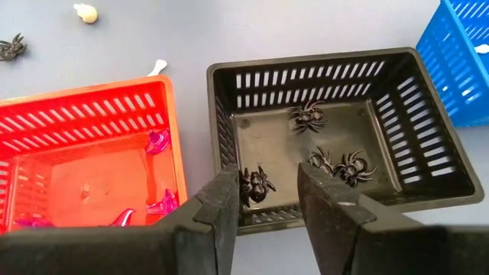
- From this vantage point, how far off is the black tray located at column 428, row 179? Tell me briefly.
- Close to 0.172 m.
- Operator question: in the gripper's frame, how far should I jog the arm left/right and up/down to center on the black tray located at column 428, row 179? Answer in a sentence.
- The gripper should go 0.119 m to the right and 0.032 m down.
